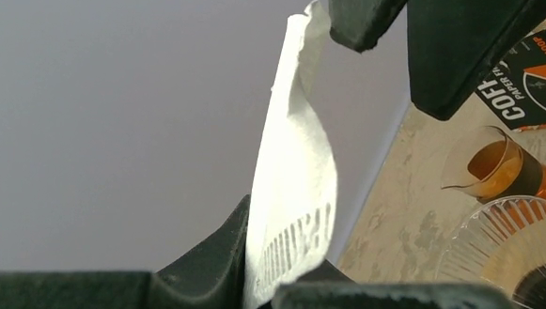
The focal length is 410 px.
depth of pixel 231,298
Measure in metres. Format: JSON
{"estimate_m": 0.067}
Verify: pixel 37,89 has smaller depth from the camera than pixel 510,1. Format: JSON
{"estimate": false}
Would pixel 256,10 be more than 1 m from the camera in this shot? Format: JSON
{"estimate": false}
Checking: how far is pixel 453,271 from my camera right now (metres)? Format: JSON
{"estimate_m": 0.303}
